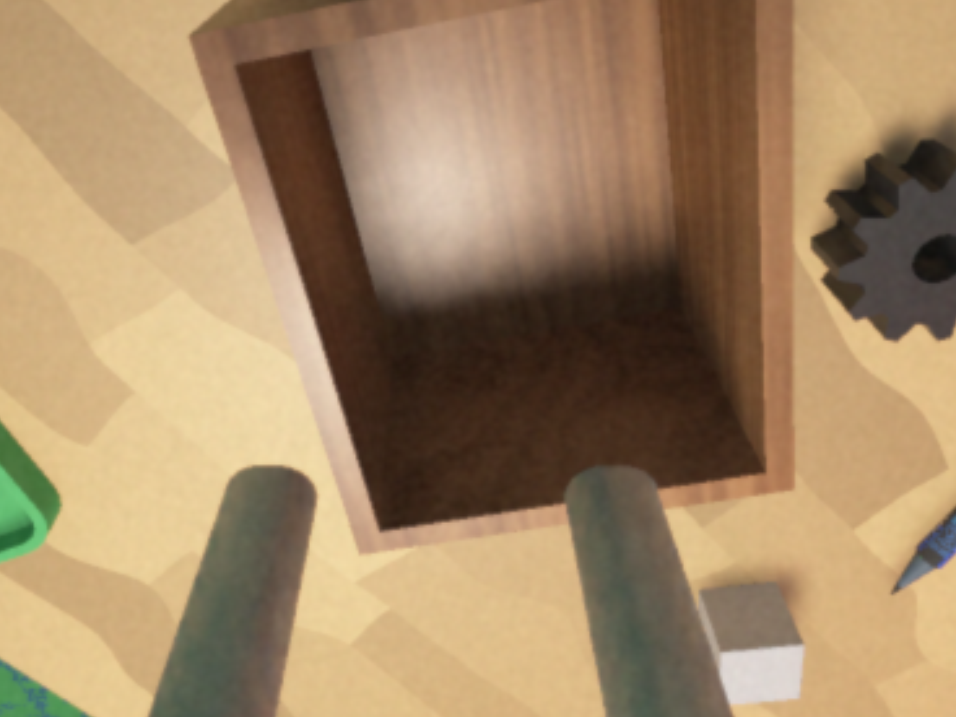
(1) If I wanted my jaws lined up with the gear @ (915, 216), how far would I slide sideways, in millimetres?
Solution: 126 millimetres right or so.
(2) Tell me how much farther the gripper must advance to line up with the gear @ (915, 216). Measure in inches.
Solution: 4.4 inches or so.
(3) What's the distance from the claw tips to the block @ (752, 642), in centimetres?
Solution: Looks like 22.2 centimetres.
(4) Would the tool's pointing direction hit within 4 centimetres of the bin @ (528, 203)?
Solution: Yes.
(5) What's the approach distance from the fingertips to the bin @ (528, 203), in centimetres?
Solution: It's 12.7 centimetres.
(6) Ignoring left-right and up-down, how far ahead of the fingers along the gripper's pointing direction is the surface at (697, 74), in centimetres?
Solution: Close to 9.1 centimetres.
